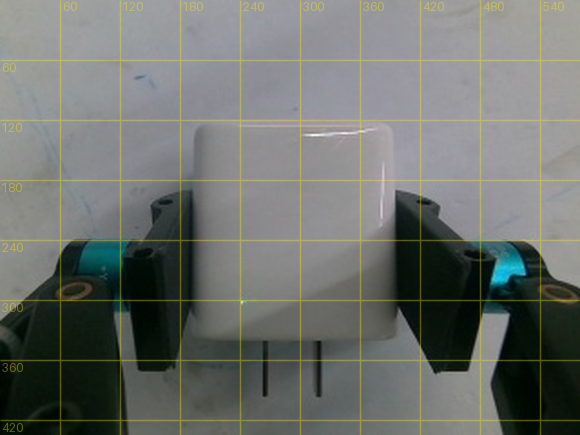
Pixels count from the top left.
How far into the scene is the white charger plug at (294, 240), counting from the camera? about 8.4 cm
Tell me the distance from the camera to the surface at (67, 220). about 11.4 cm
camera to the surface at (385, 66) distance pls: about 12.8 cm
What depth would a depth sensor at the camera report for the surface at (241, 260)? about 8.3 cm
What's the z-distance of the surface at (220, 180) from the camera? about 8.4 cm
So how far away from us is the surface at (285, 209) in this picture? about 8.4 cm
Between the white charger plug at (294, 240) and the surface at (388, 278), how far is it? about 2.2 cm
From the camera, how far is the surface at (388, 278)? about 8.6 cm
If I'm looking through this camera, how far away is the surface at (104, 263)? about 7.7 cm
